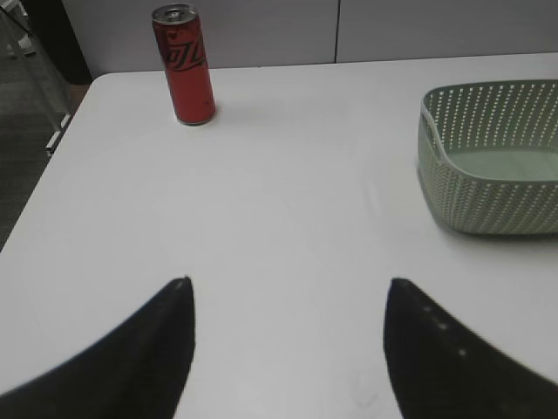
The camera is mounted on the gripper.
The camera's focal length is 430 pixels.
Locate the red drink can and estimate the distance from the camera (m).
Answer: (185, 65), 0.517 m
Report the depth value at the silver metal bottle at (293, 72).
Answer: No silver metal bottle visible
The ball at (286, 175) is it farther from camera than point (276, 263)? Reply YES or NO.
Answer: Not in the image
